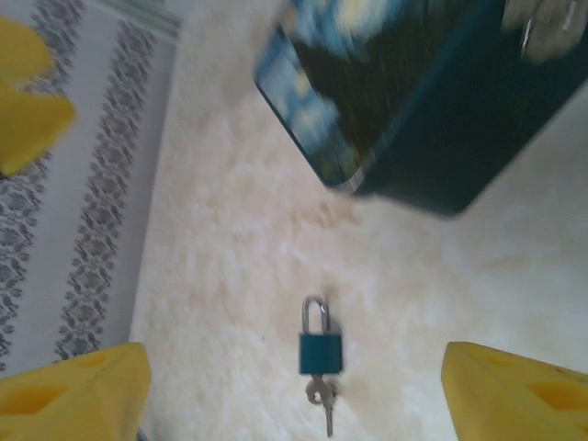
In this image, the painted box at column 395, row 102 sits on the gripper's right.
The distance from the camera to the painted box is 119 millimeters.
For the jaws to point directly at the painted box, the camera frame direction is up.
